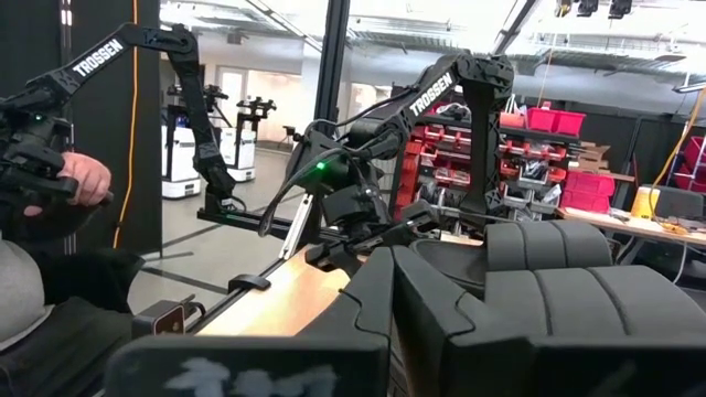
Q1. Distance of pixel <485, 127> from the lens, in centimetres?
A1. Close to 63.2 centimetres.

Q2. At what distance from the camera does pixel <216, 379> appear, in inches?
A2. Approximately 1.4 inches.

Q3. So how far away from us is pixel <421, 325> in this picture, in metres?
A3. Maybe 0.072 metres.

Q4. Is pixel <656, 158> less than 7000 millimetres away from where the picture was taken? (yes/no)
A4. Yes

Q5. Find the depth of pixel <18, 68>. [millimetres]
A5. The camera is 1560 millimetres from pixel <18, 68>.

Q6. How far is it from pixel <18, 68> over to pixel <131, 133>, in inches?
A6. Looks like 22.2 inches.

